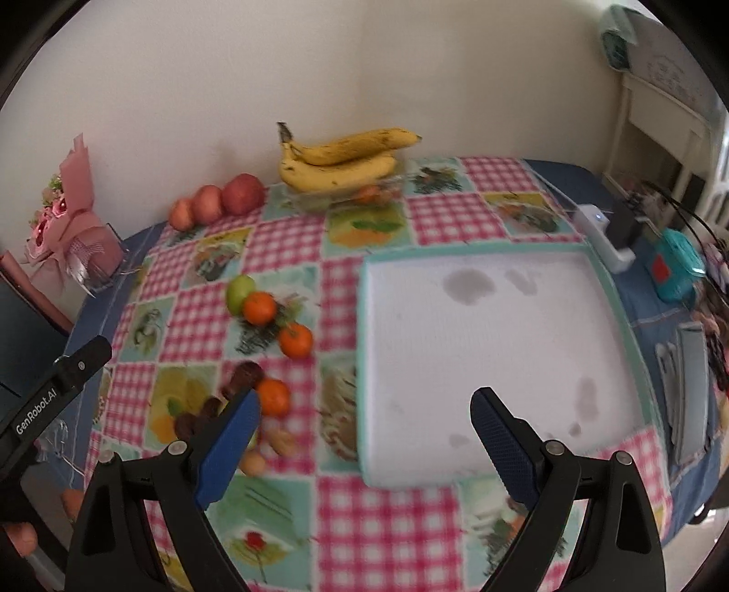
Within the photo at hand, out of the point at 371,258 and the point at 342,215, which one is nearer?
the point at 371,258

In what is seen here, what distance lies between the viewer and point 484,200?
0.376 metres

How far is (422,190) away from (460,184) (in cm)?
6.8

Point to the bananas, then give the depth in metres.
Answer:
(342, 160), 0.373 metres

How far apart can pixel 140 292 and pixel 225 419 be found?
0.499m

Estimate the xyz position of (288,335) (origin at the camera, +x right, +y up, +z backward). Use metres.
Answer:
(-0.073, -0.022, -0.267)

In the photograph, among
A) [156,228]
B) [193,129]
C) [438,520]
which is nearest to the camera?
[438,520]

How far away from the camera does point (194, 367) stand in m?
0.300

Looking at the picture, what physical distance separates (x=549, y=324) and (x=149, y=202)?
2.669 ft

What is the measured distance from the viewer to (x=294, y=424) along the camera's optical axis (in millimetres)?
248

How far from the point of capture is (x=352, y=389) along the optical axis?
259mm

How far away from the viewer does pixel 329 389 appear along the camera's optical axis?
0.861 feet

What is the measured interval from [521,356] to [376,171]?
0.300 m

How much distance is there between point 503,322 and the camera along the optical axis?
26.3 cm

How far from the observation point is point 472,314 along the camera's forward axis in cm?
27.4

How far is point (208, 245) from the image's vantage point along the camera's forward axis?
42.2 cm

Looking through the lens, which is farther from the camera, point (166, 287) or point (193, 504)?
point (166, 287)

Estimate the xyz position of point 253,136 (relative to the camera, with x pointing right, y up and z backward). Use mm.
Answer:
(-206, 332, -419)
